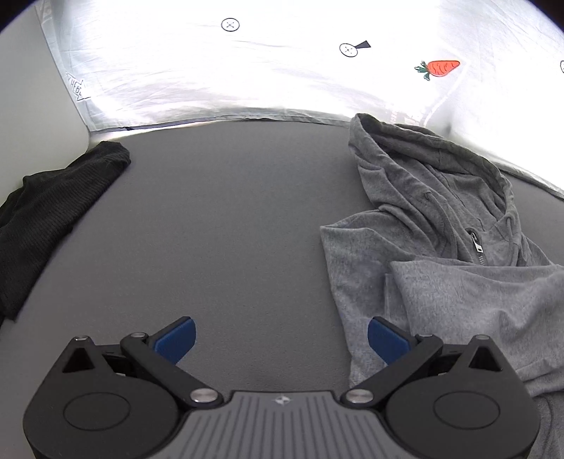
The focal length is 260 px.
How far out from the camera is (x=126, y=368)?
80mm

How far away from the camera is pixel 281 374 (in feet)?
0.577

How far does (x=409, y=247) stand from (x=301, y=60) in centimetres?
32.4

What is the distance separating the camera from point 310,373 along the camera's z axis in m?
0.176

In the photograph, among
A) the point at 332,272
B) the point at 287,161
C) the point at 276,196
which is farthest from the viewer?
the point at 287,161

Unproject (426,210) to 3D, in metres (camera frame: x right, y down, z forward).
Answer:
(0.148, -0.047, 0.237)

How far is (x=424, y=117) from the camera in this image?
14.03 inches

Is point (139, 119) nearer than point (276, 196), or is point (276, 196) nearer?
point (276, 196)

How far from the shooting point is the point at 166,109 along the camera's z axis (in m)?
0.415

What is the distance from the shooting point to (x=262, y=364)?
7.10 inches

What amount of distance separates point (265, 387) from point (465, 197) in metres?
0.345

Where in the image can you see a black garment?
[53, 219]

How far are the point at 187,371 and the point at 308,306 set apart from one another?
109mm

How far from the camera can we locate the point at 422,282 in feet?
0.591

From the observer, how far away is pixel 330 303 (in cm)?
20.9

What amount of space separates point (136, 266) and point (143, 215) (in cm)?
7.8

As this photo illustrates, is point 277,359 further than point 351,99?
No

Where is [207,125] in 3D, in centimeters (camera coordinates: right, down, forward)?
(-13.4, -23.7, 42.5)
